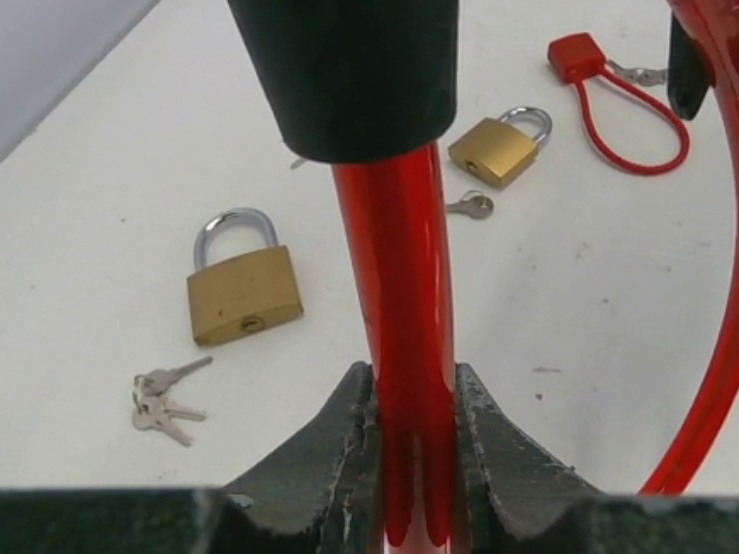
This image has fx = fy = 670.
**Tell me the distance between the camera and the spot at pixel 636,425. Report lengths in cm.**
32.8 cm

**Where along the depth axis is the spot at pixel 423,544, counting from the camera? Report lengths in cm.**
11.7 cm

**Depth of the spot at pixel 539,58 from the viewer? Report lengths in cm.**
51.3 cm

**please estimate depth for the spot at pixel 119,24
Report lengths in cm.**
67.2 cm

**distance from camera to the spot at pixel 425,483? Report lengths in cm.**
11.1 cm

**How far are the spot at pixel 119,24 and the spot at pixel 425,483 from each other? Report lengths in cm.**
67.6 cm

